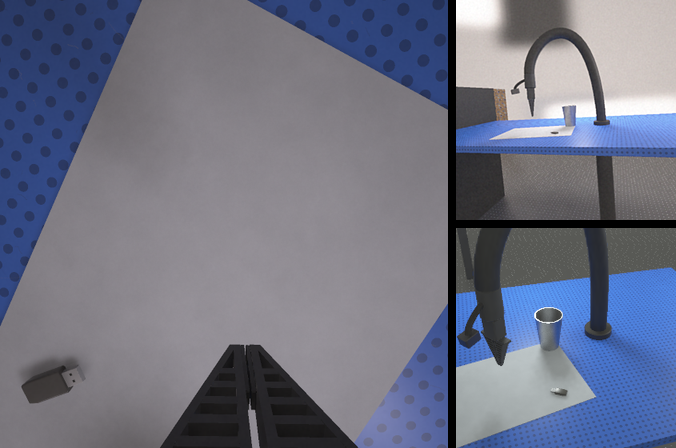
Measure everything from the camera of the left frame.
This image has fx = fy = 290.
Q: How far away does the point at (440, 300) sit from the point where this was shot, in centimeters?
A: ~19.8 centimetres.
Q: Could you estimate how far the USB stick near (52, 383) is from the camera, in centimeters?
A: ~20.9 centimetres.
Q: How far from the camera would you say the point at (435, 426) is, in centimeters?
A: ~21.2 centimetres.
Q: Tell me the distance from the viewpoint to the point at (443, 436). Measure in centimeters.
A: ~21.3 centimetres.
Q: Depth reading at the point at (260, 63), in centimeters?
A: ~18.4 centimetres.
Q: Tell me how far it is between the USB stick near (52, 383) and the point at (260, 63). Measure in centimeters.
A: ~26.0 centimetres.
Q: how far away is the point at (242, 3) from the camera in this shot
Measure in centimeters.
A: ~17.9 centimetres.
